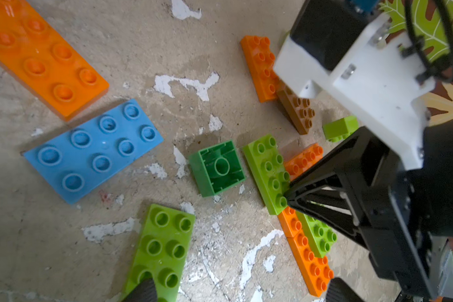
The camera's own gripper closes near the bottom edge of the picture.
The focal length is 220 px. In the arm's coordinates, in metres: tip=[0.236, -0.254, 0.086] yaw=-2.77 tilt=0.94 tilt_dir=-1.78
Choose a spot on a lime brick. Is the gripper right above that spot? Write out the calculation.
Lime brick: pixel (163, 244)
Spot straight below the gripper: (186, 272)
Gap right in the image ≈ -0.016 m
Gap up in the image ≈ 0.016 m
Image right, in the arm's axes = (cos(yaw), sin(yaw)) = (cos(-2.77), sin(-2.77)) = (-0.932, -0.363)
Image up, in the arm's axes = (-sin(yaw), cos(yaw)) = (0.363, -0.932)
Move = gap right × image right + gap up × image up = -0.016 × (-0.932, -0.363) + 0.016 × (0.363, -0.932) = (0.021, -0.009) m
New position = tip + move = (0.236, -0.254) + (0.021, -0.009) = (0.257, -0.263) m
Length of the move = √(0.021² + (-0.009)²) = 0.023 m
Lined up (within 0.02 m)? 0.023 ≥ 0.02, so no
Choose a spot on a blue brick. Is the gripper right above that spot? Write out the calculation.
Blue brick: pixel (78, 159)
Spot straight below the gripper: (186, 272)
Gap right in the image ≈ -0.067 m
Gap up in the image ≈ 0.060 m
Image right, in the arm's axes = (cos(yaw), sin(yaw)) = (cos(-2.77), sin(-2.77)) = (-0.932, -0.363)
Image up, in the arm's axes = (-sin(yaw), cos(yaw)) = (0.363, -0.932)
Move = gap right × image right + gap up × image up = -0.067 × (-0.932, -0.363) + 0.060 × (0.363, -0.932) = (0.084, -0.032) m
New position = tip + move = (0.236, -0.254) + (0.084, -0.032) = (0.320, -0.286) m
Length of the move = √(0.084² + (-0.032)²) = 0.090 m
Lined up (within 0.02 m)? 0.090 ≥ 0.02, so no
